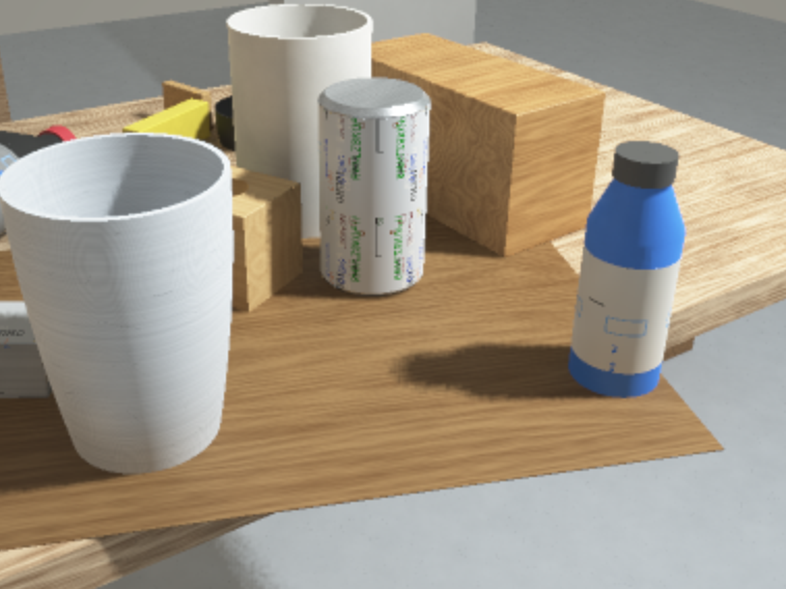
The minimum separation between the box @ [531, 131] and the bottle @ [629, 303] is 4.4 inches.
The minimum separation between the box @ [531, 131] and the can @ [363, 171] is 2.1 inches.
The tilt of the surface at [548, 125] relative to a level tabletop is 90 degrees.
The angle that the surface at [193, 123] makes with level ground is 89 degrees.
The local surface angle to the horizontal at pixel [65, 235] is 89 degrees.
